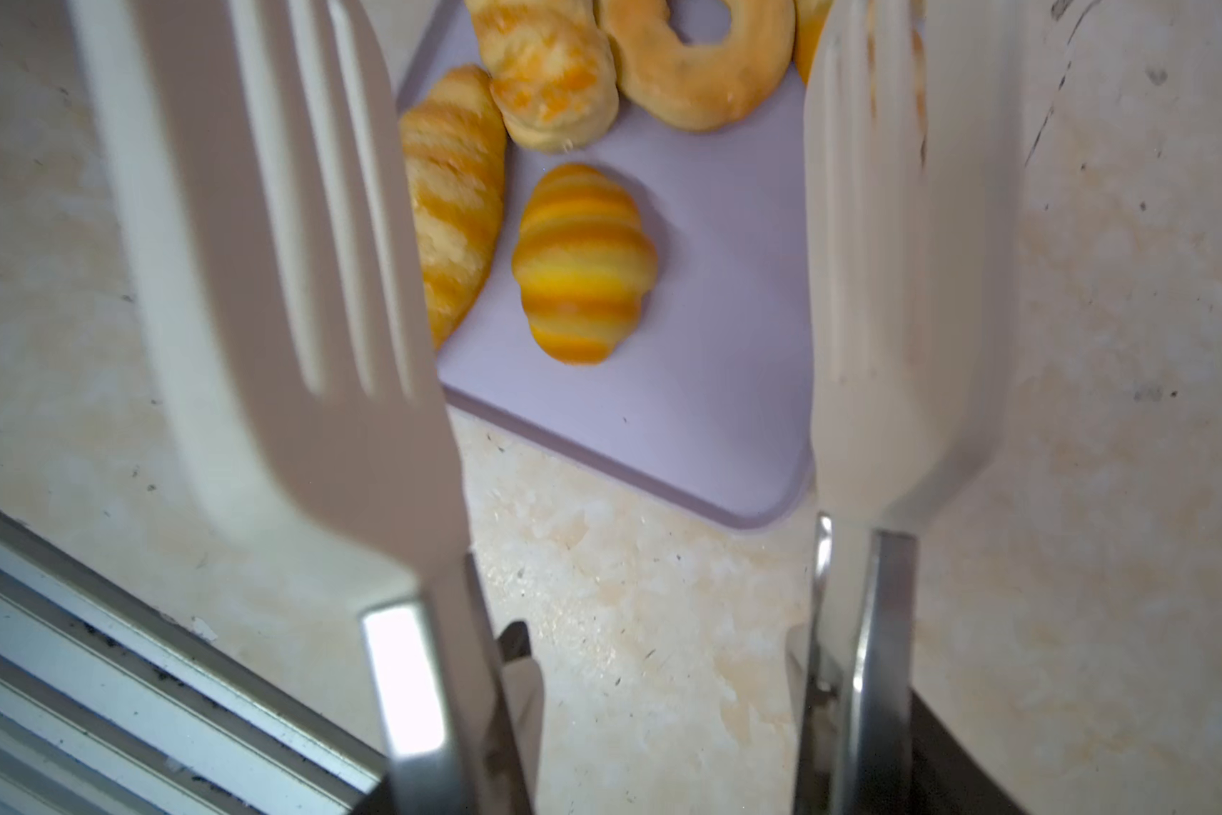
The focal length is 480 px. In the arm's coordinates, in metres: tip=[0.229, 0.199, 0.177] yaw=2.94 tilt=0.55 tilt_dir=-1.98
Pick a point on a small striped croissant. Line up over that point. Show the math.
Small striped croissant: at (584, 263)
Where the gripper would land: (630, 499)
Offset right in the picture ≈ -0.024 m
Offset up in the picture ≈ 0.106 m
Picture right, in the arm's axes = (cos(yaw), sin(yaw)) = (cos(2.94), sin(2.94)) = (-0.980, 0.200)
Picture up, in the arm's axes = (-sin(yaw), cos(yaw)) = (-0.200, -0.980)
Move = offset right * picture right + offset up * picture up = -0.024 * (-0.980, 0.200) + 0.106 * (-0.200, -0.980) = (0.002, -0.109) m
New position = tip + move = (0.229, 0.199) + (0.002, -0.109) = (0.231, 0.090) m
Distance to move = sqrt(0.002^2 + (-0.109)^2) = 0.109 m
Lined up before moving (within 0.02 m)? 0.109 >= 0.02, so no
